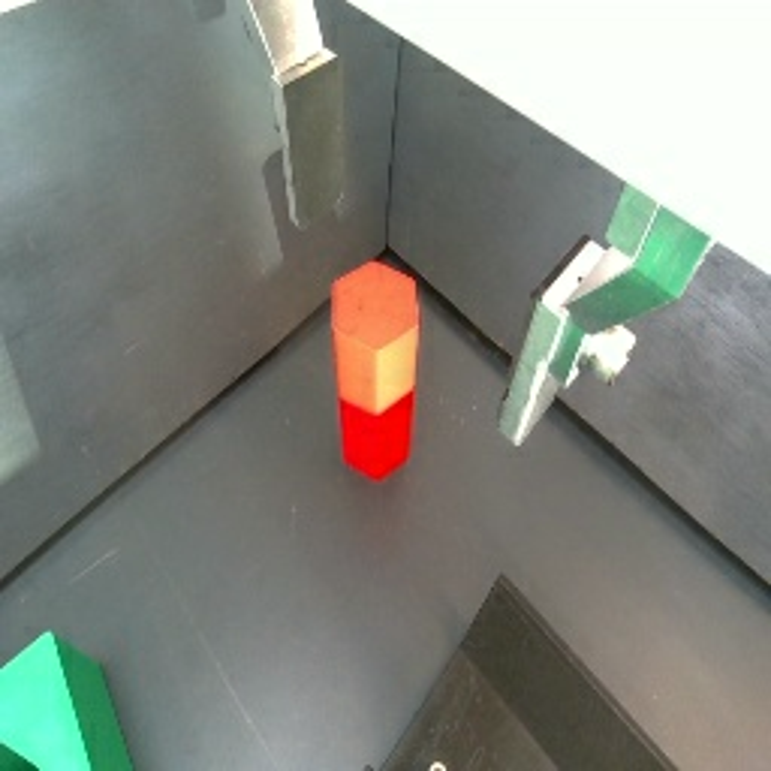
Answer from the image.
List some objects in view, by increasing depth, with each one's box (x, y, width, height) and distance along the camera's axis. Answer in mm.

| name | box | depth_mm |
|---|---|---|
| green block | [0, 632, 133, 139] | 208 |
| red hexagonal prism | [331, 262, 88, 217] | 249 |

